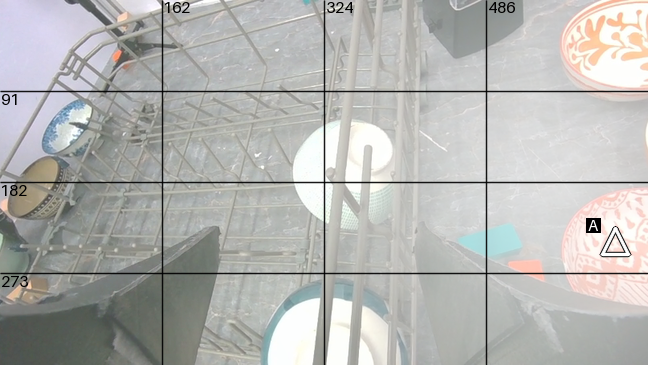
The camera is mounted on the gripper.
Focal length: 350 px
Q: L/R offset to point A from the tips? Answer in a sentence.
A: The lateral offset of point A from the gripper fingertips is 0.251 metres to the right.
